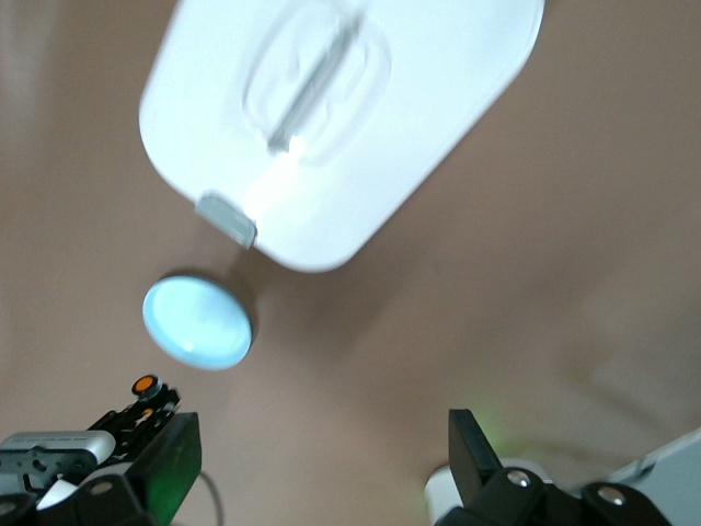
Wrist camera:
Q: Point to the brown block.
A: Brown block not visible
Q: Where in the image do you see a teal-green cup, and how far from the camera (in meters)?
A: No teal-green cup in view
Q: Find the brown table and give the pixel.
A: (527, 274)
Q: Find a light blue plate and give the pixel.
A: (196, 320)
